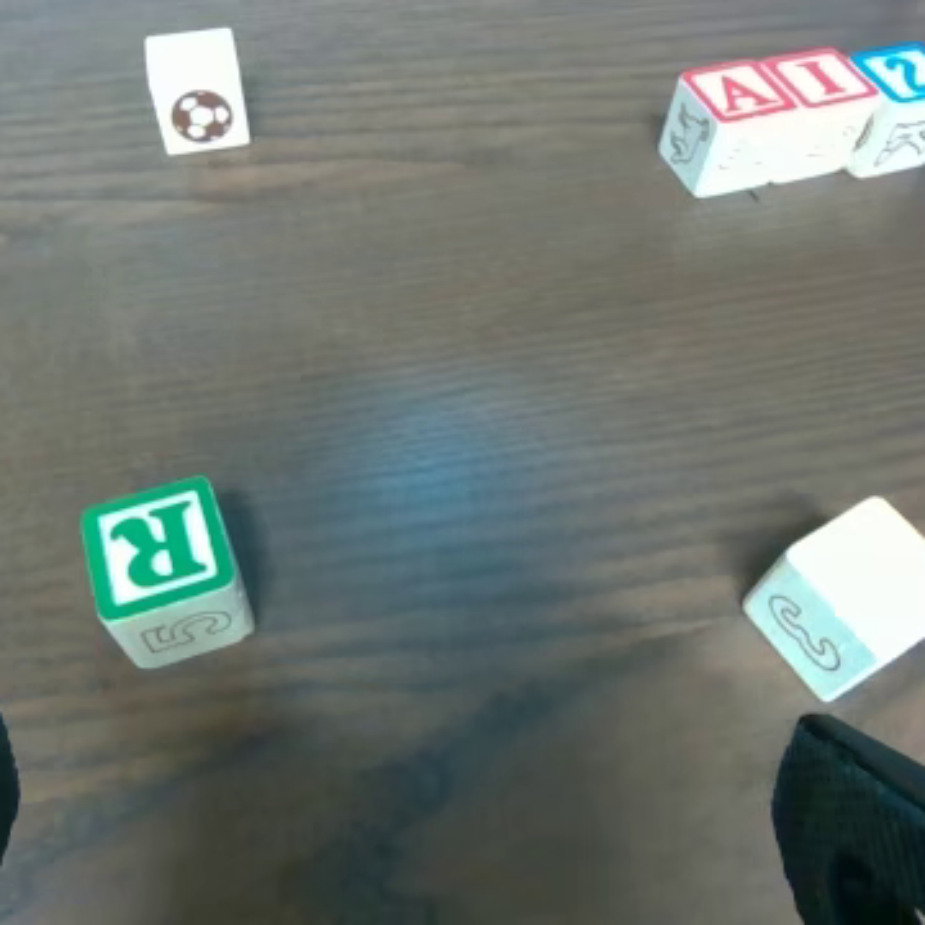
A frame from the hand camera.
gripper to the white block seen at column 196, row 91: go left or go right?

left

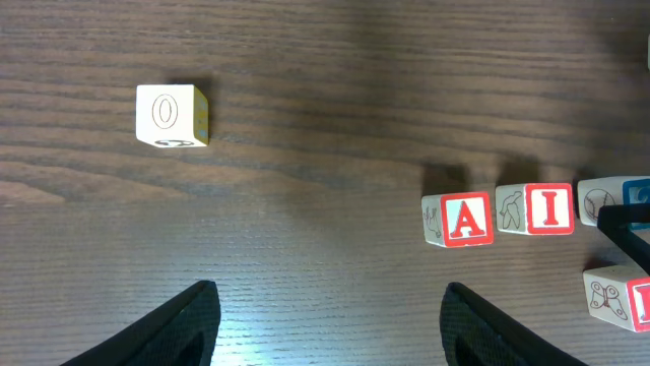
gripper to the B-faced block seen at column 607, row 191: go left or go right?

right

